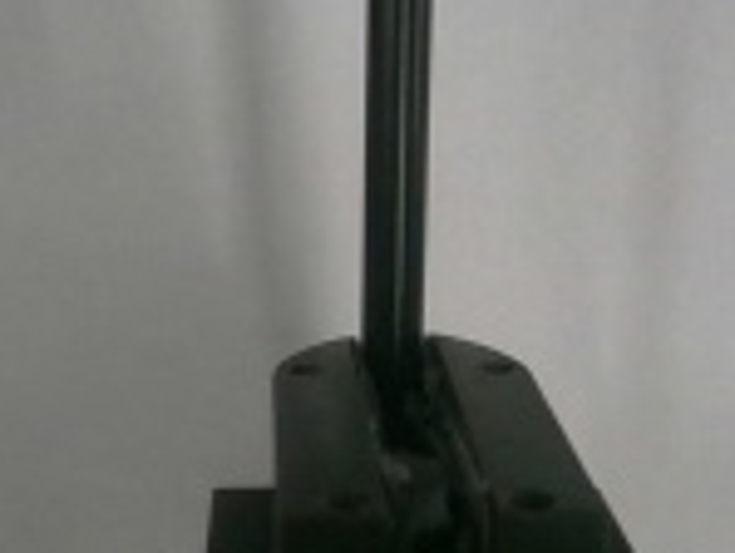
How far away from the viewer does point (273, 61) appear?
16.6 centimetres

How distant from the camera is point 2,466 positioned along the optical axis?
166 millimetres

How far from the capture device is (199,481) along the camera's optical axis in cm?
16.6

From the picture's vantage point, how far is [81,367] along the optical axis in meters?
0.166

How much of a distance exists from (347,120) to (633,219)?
0.150 ft

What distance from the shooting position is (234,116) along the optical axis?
166mm

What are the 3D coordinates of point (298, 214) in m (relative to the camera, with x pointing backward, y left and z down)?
(-0.166, 0.011, -0.009)

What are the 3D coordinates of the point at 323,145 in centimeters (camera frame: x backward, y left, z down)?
(-16.6, 0.7, -2.0)

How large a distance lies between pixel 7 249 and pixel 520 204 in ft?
0.261

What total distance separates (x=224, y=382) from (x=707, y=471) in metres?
0.076

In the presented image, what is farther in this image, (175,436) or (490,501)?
(175,436)

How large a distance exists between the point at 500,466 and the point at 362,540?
13 millimetres

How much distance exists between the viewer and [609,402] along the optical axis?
16.6cm

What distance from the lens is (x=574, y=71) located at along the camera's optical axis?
0.166 m

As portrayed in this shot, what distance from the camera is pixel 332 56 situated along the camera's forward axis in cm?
16.6

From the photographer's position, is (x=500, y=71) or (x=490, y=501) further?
(x=500, y=71)
